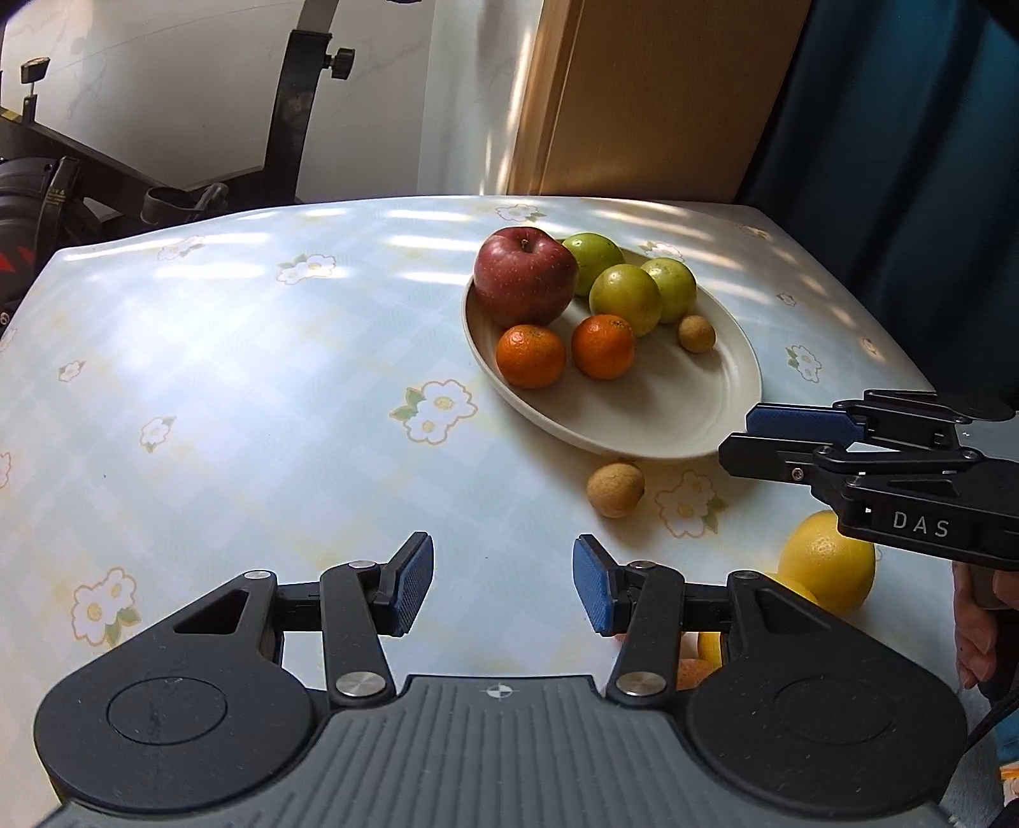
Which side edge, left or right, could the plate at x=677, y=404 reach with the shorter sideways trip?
Right.
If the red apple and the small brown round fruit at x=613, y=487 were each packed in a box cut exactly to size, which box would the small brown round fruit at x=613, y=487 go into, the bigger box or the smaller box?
The smaller box.
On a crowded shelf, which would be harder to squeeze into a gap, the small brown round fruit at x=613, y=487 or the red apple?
The red apple.
